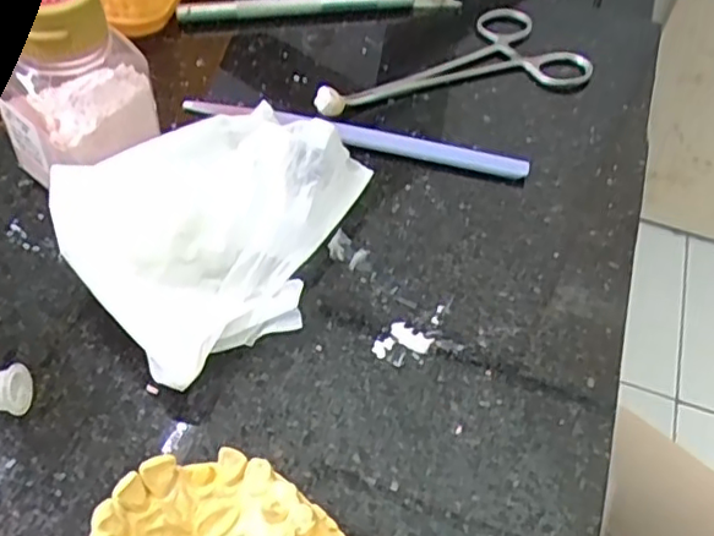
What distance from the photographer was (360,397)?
210 mm

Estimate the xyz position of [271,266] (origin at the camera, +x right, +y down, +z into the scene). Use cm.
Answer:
(-2.8, -0.1, 22.8)

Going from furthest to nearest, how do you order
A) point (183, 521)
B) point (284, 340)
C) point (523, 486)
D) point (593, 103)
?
point (593, 103), point (284, 340), point (523, 486), point (183, 521)

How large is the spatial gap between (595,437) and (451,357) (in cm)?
4.8

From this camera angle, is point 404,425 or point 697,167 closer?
point 404,425

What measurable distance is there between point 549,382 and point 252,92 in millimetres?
173

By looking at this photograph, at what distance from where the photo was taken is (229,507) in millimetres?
170

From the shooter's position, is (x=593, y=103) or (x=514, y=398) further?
(x=593, y=103)

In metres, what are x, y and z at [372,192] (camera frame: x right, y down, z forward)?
(0.006, -0.028, 0.266)

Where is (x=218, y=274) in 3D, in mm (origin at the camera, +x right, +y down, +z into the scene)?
(-44, 2, 226)

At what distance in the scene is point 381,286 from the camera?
237 mm

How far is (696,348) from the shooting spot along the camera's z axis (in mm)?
1441

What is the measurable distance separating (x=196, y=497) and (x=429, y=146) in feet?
0.538

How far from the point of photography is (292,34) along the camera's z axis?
0.331 meters

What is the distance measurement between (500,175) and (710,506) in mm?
314

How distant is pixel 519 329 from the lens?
230 millimetres

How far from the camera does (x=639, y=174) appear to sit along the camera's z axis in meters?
0.285

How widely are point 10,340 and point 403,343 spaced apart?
0.119 meters

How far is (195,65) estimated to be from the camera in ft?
1.018

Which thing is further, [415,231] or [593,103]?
[593,103]

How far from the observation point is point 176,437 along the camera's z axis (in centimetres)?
19.8

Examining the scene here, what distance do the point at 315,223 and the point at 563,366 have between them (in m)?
0.092

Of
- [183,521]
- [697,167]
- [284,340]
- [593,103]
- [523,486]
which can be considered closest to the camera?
[183,521]
